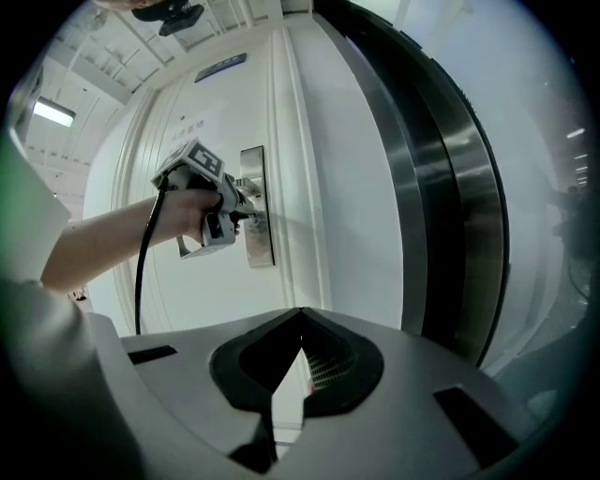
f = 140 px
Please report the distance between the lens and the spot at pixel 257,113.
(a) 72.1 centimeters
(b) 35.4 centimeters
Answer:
b
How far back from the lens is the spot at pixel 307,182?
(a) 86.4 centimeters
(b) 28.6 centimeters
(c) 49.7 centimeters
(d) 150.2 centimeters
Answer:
b
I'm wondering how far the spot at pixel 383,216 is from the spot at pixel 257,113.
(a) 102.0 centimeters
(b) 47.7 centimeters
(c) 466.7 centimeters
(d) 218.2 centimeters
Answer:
b
